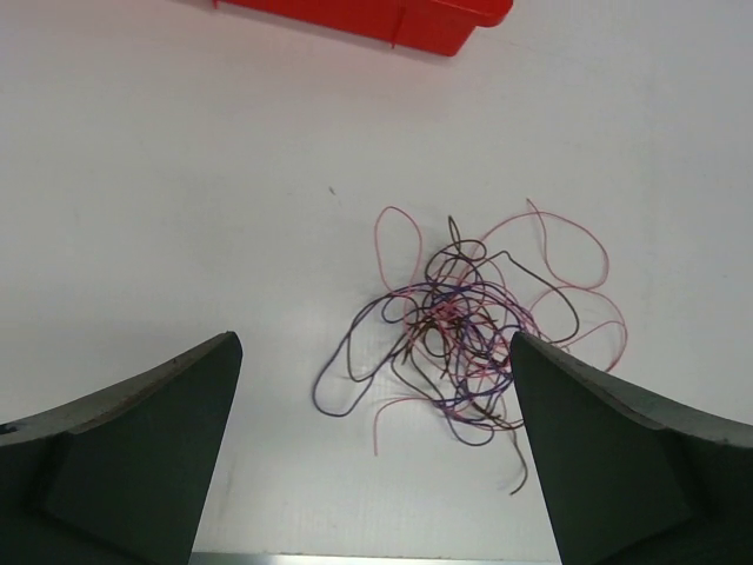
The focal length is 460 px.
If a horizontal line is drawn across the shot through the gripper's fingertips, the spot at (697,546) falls below it.
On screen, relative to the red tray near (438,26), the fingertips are lower.
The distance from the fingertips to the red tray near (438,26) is 31.6 cm.
